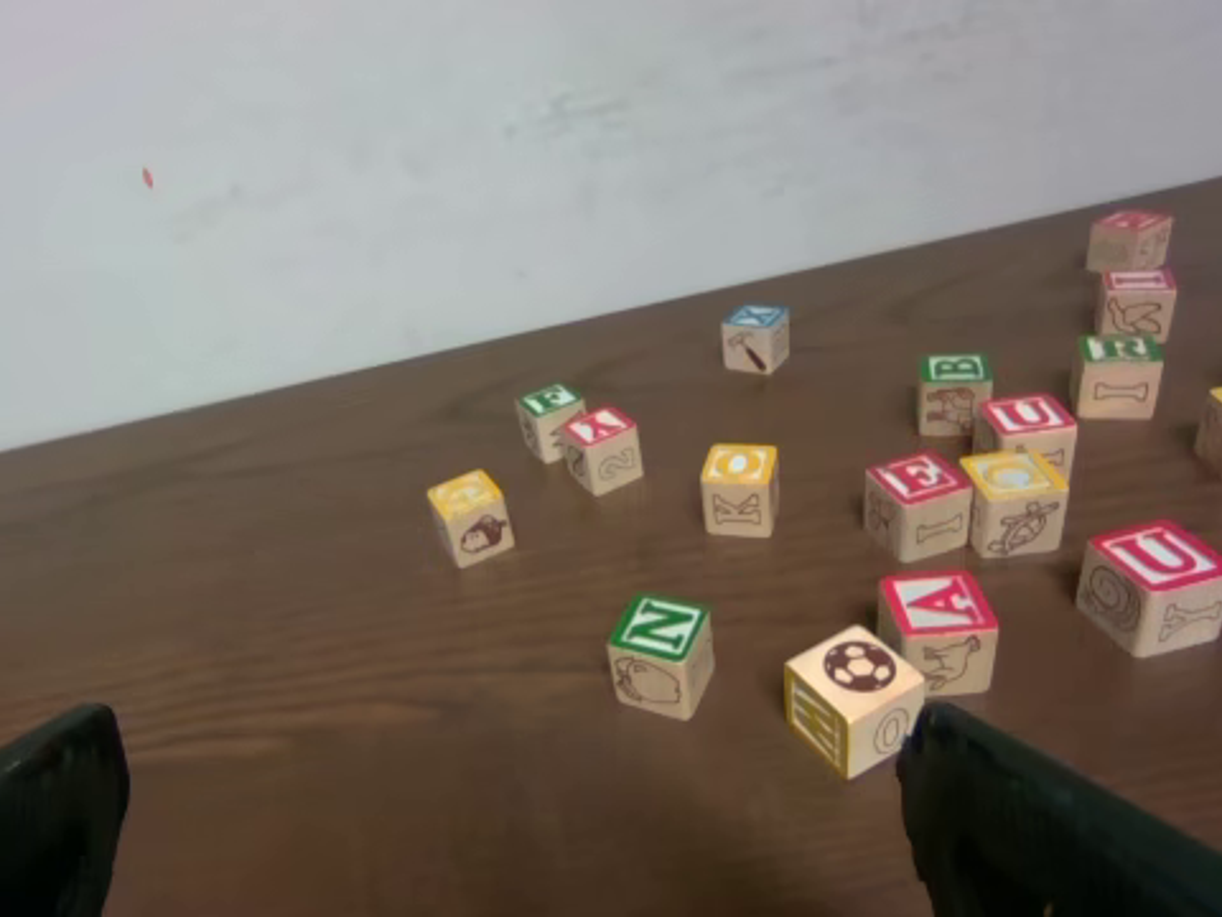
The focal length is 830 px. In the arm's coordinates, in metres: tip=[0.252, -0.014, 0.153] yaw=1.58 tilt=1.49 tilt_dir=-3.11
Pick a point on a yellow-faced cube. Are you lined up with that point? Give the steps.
Yellow-faced cube: at (467, 500)
Where the gripper would land, going straight down: below the image
Gap right in the image: about -0.044 m
Gap up in the image: about 0.257 m
Image right, in the arm's axes = (cos(yaw), sin(yaw)) = (cos(1.58), sin(1.58)) = (-0.009, 1.000)
Image up, in the arm's axes = (-sin(yaw), cos(yaw)) = (-1.000, -0.009)
Move = gap right * image right + gap up * image up = -0.044 * (-0.009, 1.000) + 0.257 * (-1.000, -0.009) = (-0.257, -0.046) m
New position = tip + move = (0.252, -0.014) + (-0.257, -0.046) = (-0.005, -0.060) m
Length of the move = sqrt((-0.257)^2 + (-0.046)^2) = 0.261 m
Lined up (within 0.02 m)? 0.261 >= 0.02, so no
